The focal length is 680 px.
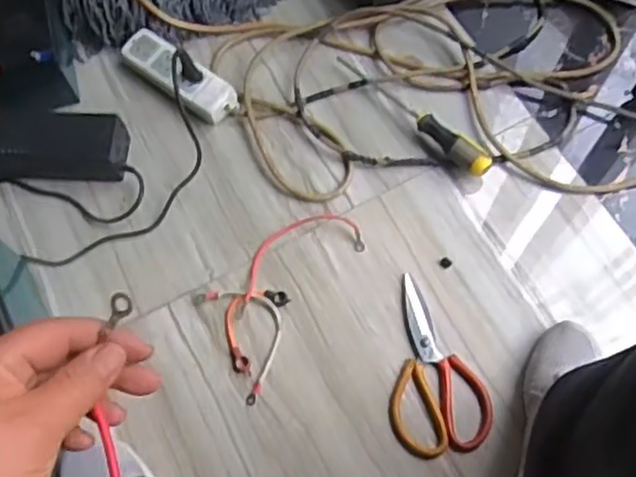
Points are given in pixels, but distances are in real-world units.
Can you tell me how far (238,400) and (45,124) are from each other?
42.9cm

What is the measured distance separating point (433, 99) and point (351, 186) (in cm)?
17.4

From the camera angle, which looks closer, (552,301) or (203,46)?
(552,301)

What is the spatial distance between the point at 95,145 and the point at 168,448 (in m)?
0.387

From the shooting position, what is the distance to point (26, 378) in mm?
306

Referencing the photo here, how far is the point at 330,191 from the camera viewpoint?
0.880m

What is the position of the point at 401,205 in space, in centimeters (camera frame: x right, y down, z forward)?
(10.6, -4.1, 86.9)

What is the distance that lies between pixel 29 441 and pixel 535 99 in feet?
2.670

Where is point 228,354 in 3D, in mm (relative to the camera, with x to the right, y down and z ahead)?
(-105, 135, 798)

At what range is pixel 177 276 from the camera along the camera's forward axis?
2.767 feet

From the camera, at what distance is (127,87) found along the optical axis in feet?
3.166

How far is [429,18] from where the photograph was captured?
3.177 feet

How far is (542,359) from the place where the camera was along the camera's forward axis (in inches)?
29.76

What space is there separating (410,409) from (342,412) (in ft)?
0.251

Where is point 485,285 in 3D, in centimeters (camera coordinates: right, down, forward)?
(20.3, 5.7, 83.0)

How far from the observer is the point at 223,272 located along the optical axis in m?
0.841

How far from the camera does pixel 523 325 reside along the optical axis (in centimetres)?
80.2

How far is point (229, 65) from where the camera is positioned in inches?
38.13

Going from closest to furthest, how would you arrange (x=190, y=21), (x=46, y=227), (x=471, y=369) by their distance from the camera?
(x=471, y=369) < (x=46, y=227) < (x=190, y=21)

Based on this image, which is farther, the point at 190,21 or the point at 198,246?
the point at 190,21

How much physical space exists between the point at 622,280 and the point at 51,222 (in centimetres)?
71.8

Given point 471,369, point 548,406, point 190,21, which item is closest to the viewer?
point 548,406
